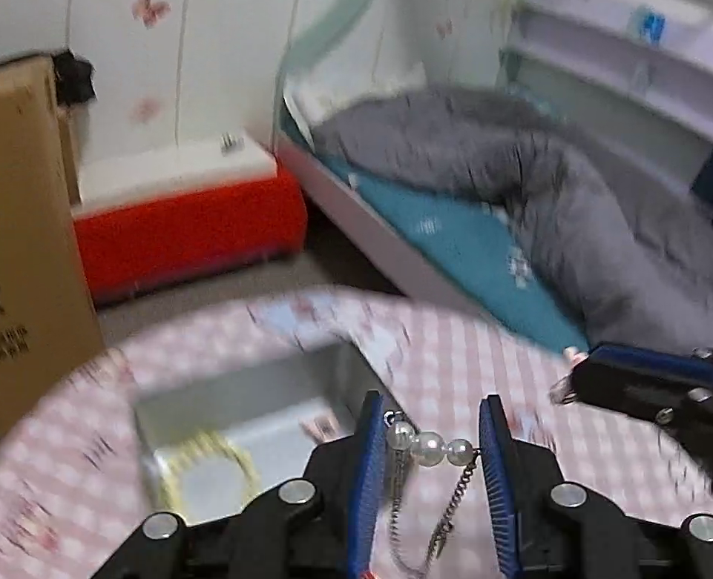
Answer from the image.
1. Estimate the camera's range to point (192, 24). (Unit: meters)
It's about 1.24 meters away.
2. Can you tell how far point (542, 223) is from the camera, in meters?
Maybe 1.01 meters.
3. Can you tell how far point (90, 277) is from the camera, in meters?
The depth is 1.19 meters.
